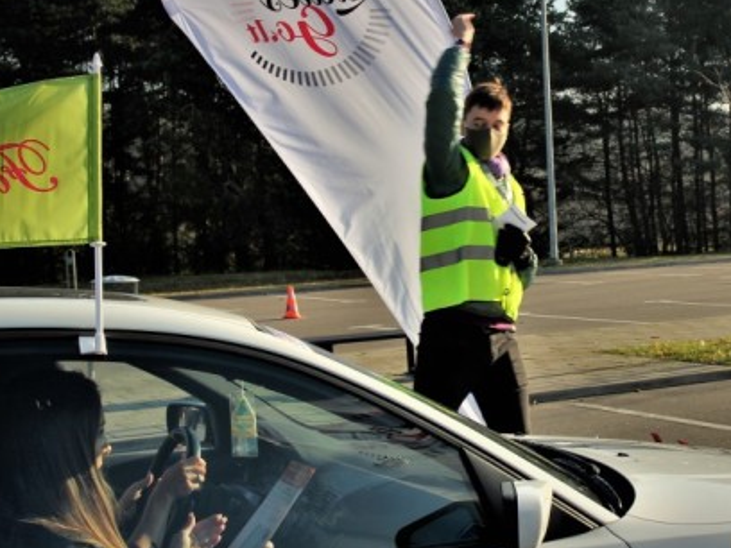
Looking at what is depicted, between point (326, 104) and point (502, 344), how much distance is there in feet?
5.54

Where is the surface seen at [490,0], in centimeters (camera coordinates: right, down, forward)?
(519, -1136, 4339)

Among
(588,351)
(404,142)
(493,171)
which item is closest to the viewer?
(493,171)

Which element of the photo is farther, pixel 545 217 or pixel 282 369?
pixel 545 217

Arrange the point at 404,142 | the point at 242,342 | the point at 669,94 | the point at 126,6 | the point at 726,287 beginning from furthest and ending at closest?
the point at 669,94, the point at 126,6, the point at 726,287, the point at 404,142, the point at 242,342

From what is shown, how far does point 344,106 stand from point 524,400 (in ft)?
6.04

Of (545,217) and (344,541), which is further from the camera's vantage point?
(545,217)

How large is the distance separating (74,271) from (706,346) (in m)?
10.4

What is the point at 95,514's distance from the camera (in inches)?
93.5

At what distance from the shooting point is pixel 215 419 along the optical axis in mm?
2856

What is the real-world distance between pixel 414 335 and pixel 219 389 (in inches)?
98.6

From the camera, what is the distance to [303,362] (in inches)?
92.2

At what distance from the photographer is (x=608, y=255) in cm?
5223

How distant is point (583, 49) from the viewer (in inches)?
1804

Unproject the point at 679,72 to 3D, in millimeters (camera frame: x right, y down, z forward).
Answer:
(14653, -9408, 47920)

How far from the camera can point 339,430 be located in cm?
263

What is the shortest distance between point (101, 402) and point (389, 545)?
79 centimetres

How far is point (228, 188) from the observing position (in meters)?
40.7

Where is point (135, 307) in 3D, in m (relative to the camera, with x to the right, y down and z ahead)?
(-0.52, 0.08, 2.40)

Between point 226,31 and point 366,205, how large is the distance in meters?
1.07

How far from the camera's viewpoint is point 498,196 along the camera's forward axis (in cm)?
415

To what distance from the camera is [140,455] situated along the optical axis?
2.94 m

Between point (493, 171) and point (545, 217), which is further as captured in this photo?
point (545, 217)
